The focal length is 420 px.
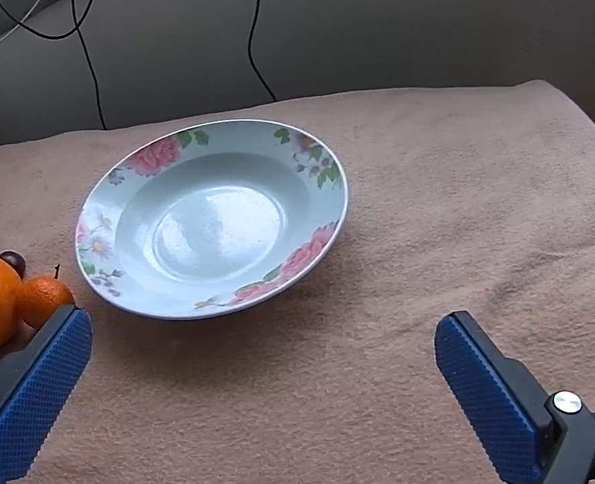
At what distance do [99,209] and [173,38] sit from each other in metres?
0.30

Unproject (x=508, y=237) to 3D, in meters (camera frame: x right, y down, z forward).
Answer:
(0.138, 0.001, 0.248)

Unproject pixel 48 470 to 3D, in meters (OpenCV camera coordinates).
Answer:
(-0.124, 0.124, 0.164)

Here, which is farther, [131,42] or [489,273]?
[131,42]

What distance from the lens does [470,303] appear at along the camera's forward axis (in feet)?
0.71

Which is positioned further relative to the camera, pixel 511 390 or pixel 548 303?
pixel 548 303

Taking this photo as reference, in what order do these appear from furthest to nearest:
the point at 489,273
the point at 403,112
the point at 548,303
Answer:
the point at 403,112
the point at 489,273
the point at 548,303

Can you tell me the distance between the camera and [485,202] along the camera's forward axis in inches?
10.70

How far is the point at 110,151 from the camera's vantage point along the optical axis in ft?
1.18

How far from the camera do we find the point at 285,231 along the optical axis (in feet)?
0.86

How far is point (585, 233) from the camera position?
0.24m

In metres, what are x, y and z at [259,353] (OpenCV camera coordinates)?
(-0.019, 0.058, 0.212)

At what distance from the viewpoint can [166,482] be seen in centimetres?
16.5

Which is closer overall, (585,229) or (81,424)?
(81,424)

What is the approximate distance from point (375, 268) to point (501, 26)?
1.456ft

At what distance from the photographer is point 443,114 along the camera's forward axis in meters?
0.35

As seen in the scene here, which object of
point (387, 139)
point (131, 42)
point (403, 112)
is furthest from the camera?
point (131, 42)

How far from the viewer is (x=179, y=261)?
25.8 cm

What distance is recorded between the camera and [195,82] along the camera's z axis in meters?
0.50

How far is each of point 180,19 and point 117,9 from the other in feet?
0.28

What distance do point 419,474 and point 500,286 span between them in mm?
117

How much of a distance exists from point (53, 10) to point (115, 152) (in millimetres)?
257

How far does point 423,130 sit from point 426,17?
231mm
